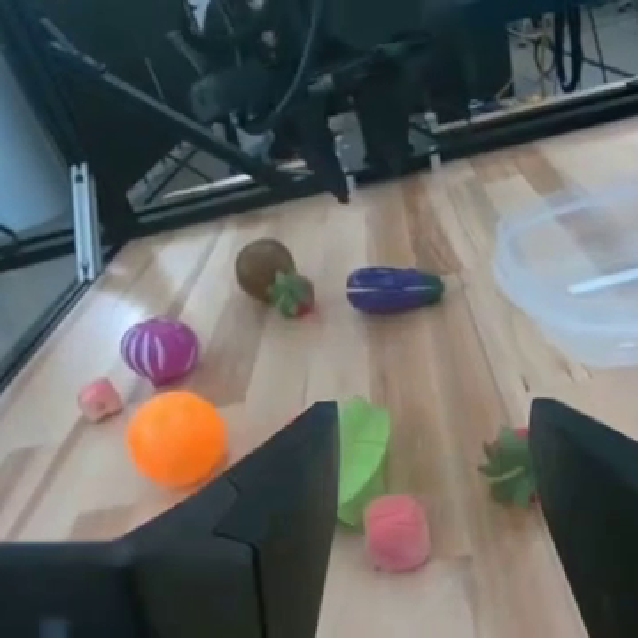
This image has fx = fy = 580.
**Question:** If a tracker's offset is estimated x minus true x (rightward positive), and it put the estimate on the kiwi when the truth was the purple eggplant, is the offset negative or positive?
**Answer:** negative

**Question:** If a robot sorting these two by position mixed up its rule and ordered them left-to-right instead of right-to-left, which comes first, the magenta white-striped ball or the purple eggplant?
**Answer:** the magenta white-striped ball

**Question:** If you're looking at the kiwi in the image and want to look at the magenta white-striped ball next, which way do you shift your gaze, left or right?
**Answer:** left

